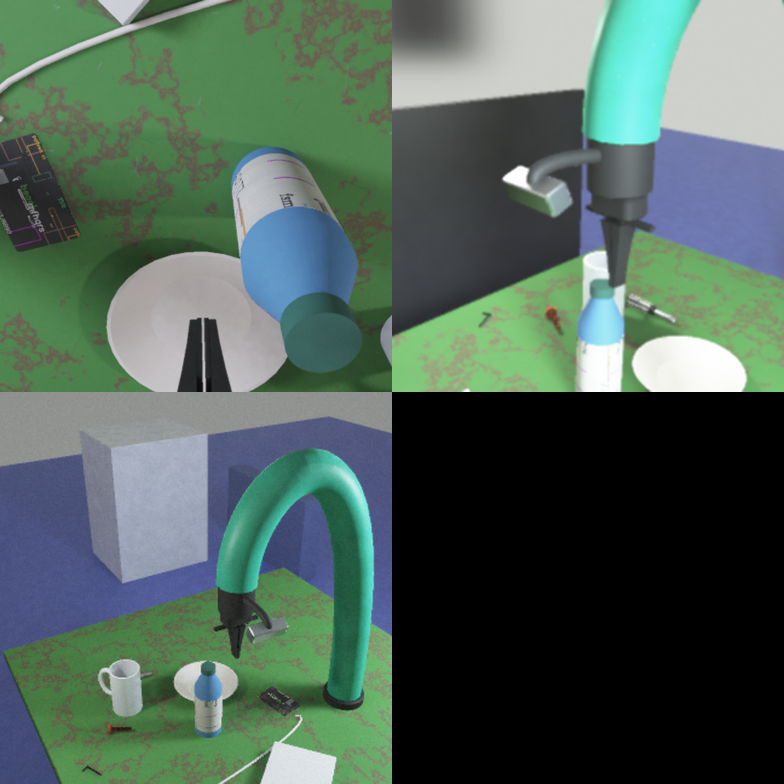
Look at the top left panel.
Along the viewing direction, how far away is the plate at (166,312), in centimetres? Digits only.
37.2
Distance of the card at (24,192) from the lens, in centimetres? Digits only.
33.4
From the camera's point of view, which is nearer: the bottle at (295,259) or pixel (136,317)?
bottle at (295,259)
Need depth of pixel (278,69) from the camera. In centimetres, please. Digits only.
29.5
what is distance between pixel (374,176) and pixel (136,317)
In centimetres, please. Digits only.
21.4
